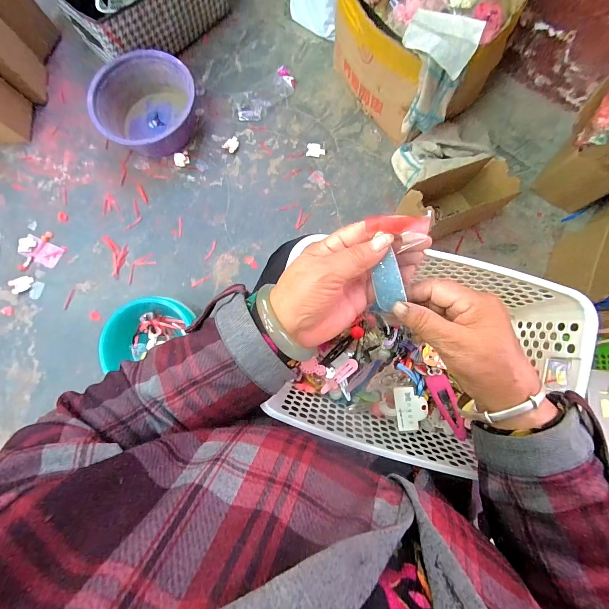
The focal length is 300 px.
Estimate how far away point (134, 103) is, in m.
0.789
